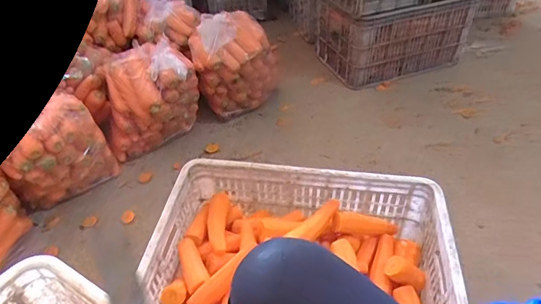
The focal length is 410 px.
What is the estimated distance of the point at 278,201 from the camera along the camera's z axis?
940 mm

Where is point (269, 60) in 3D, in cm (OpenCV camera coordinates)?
(-0.4, -32.5, 146.6)

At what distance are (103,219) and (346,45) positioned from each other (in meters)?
1.12

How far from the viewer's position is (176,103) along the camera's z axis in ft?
4.12

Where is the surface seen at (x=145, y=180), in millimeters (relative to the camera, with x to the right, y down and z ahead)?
(-386, 88, 1272)

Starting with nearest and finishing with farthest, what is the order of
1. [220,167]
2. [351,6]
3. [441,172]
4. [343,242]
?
[343,242], [220,167], [441,172], [351,6]

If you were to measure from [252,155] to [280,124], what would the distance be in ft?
0.55

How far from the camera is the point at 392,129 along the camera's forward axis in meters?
1.45

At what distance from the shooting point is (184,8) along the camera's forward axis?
146.7cm

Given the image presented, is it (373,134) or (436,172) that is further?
(373,134)

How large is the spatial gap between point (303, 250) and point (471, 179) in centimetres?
97.1

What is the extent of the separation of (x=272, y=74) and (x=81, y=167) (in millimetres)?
685

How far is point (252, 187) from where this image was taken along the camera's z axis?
912 millimetres

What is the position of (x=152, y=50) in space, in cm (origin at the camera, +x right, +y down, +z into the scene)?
(-36.5, -31.5, 128.1)

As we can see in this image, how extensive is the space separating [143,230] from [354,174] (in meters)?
0.64

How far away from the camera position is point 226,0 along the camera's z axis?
2193mm

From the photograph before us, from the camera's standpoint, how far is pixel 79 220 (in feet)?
3.74

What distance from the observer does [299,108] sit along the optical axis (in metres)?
1.53

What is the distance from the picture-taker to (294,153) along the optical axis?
1.36 metres

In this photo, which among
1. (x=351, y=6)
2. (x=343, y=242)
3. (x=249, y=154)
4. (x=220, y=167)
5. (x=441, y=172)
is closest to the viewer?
(x=343, y=242)

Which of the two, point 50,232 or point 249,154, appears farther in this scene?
point 249,154

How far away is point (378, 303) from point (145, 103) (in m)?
0.94

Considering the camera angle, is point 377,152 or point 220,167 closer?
point 220,167
